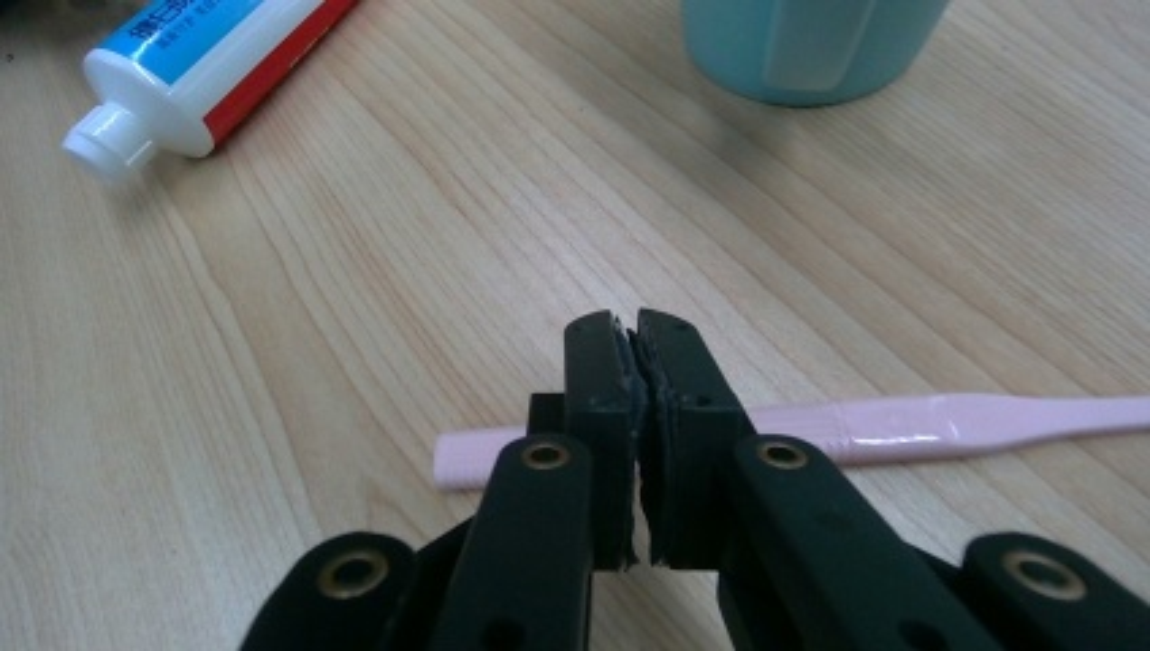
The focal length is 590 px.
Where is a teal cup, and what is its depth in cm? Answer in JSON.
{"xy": [801, 52], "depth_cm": 12.6}
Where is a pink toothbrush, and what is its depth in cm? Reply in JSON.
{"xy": [947, 427], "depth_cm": 12.0}
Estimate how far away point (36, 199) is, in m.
0.196
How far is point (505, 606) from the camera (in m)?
0.050
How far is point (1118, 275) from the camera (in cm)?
13.0
